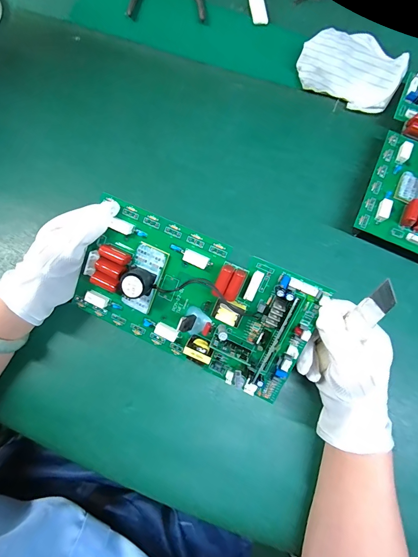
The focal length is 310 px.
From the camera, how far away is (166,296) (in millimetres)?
300

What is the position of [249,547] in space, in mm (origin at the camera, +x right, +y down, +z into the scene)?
(48, 329, 394)

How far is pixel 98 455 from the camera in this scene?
0.320 meters

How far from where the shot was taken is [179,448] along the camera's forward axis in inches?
12.99

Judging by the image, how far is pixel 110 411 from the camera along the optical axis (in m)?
0.329

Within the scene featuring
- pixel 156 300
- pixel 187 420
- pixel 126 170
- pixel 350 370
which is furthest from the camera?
pixel 126 170

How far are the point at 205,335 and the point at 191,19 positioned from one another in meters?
0.439

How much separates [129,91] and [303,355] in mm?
382

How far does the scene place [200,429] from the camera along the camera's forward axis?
337 mm

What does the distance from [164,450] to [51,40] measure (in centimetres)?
54.1

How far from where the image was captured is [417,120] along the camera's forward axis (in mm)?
364

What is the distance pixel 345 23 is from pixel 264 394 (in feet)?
1.687

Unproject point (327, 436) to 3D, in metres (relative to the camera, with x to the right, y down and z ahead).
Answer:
(0.109, 0.145, 0.297)

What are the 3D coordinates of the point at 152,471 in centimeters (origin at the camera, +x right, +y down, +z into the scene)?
(-6.0, 20.0, 32.2)

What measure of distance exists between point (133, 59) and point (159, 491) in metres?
0.523

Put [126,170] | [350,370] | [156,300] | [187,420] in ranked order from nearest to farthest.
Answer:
[350,370]
[156,300]
[187,420]
[126,170]

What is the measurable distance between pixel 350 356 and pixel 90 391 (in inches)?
10.47

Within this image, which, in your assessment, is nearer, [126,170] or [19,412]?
[19,412]

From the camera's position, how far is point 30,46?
0.390m

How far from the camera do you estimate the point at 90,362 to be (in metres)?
0.339

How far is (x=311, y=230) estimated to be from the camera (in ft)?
1.228

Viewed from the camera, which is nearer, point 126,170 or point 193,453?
point 193,453

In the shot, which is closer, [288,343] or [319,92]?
[288,343]
